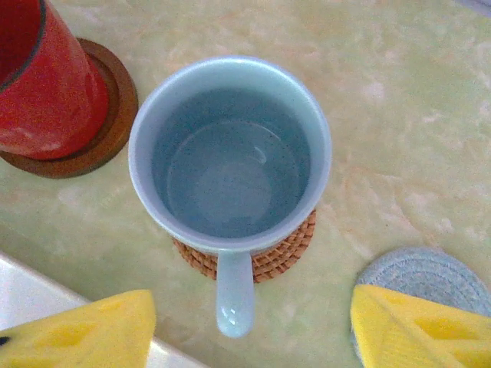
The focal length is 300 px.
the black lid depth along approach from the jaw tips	no black lid visible
grey-blue cup position in the image	column 230, row 153
end effector to the grey woven coaster axial	9.8 cm
